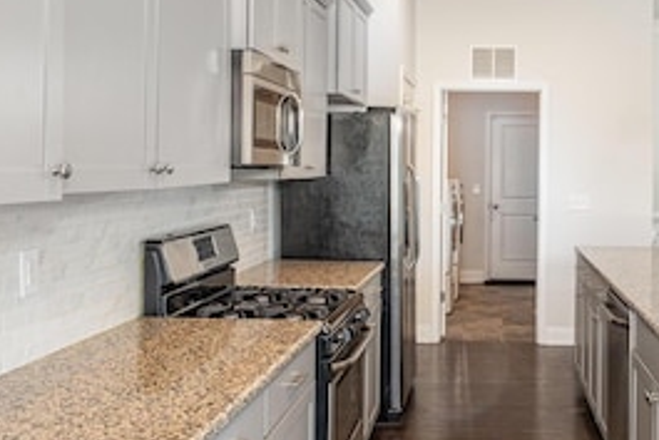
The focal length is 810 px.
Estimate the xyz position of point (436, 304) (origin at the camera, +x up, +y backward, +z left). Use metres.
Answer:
(-0.65, -6.33, -0.85)

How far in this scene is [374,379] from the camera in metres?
3.98

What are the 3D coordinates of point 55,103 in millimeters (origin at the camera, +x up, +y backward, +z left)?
(233, -1691, 522)

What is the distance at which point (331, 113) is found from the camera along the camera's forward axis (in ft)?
14.5

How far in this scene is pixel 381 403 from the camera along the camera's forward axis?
4476 millimetres

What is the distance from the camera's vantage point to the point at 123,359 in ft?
7.50

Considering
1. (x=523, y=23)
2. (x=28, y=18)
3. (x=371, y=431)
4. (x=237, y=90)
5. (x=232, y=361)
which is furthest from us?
(x=523, y=23)

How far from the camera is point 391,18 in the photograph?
5088 mm

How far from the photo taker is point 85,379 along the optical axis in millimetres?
2103

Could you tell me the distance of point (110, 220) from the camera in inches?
106

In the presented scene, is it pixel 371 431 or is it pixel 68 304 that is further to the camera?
pixel 371 431

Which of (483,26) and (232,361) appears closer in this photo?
(232,361)

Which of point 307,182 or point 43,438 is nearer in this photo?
point 43,438

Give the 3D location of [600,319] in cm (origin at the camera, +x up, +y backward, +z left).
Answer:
(-49, -389, -134)

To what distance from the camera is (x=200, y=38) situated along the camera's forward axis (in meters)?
2.53

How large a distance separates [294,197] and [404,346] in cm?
103

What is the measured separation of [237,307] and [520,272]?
7.41 m

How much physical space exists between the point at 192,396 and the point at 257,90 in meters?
1.28

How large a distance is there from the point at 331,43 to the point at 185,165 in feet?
6.38

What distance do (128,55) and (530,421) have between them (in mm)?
3199

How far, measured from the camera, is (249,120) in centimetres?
280

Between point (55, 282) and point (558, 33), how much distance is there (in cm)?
461

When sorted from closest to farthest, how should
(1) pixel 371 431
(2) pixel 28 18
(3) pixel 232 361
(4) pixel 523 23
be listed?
(2) pixel 28 18 < (3) pixel 232 361 < (1) pixel 371 431 < (4) pixel 523 23
